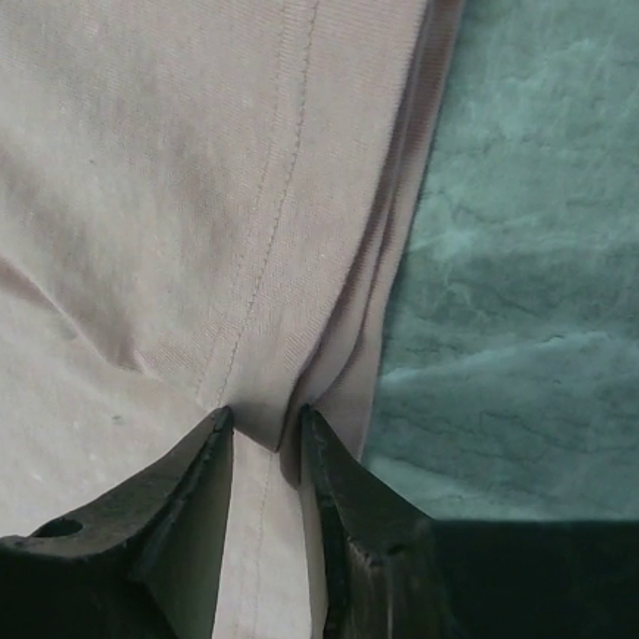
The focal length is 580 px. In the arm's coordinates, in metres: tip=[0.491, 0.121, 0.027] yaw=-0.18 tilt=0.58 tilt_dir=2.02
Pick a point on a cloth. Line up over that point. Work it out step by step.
Cloth: at (102, 221)
Going straight down, the gripper lands at: (268, 417)
Gap right in the image ≈ -0.046 m
Gap up in the image ≈ 0.047 m
Image right, in the arm's axes = (cos(yaw), sin(yaw)) = (cos(-0.18), sin(-0.18)) = (0.984, -0.179)
Image up, in the arm's axes = (-sin(yaw), cos(yaw)) = (0.179, 0.984)
Move = gap right * image right + gap up * image up = -0.046 * (0.984, -0.179) + 0.047 * (0.179, 0.984) = (-0.037, 0.054) m
Goal = tip + move = (0.491, 0.121) + (-0.037, 0.054) = (0.454, 0.175) m
Distance to move = sqrt((-0.037)^2 + 0.054^2) = 0.065 m
Lined up already (within 0.02 m)? 0.065 >= 0.02, so no
